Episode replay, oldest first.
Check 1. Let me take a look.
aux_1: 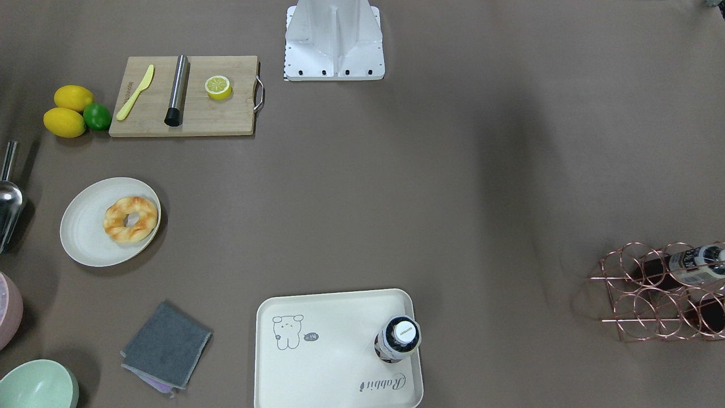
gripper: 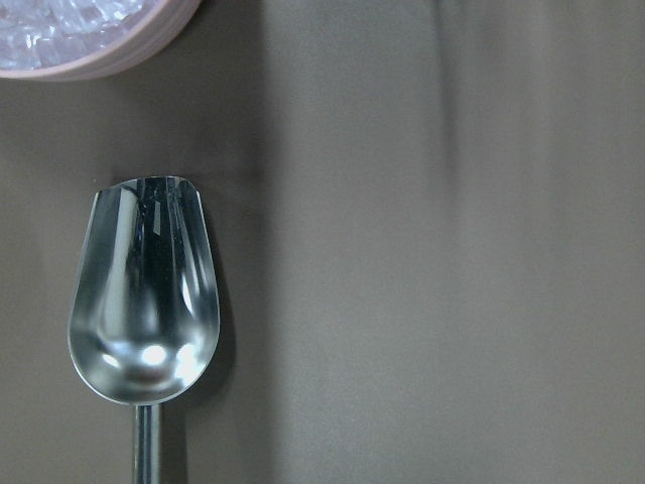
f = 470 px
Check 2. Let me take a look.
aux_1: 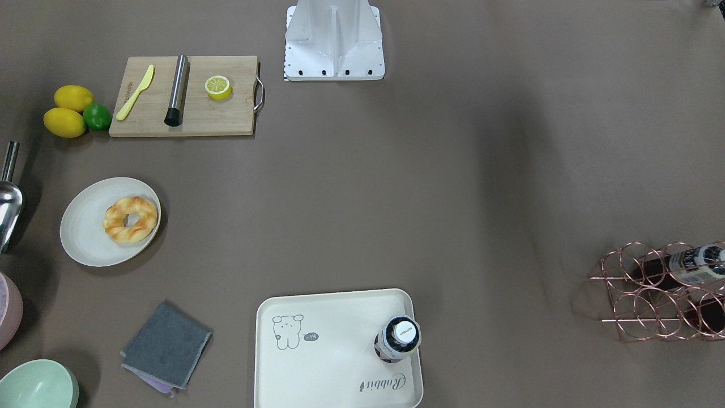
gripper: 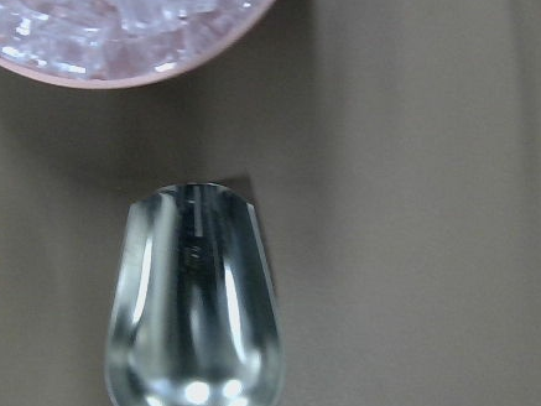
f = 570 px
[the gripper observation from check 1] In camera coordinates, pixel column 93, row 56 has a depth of 23.2cm.
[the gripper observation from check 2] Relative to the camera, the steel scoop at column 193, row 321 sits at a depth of 30.5cm.
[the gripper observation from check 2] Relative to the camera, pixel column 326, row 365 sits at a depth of 33.5cm.
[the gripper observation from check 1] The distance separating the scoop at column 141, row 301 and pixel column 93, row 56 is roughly 15.2cm.
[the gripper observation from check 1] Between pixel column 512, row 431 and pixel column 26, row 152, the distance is 39.7cm.
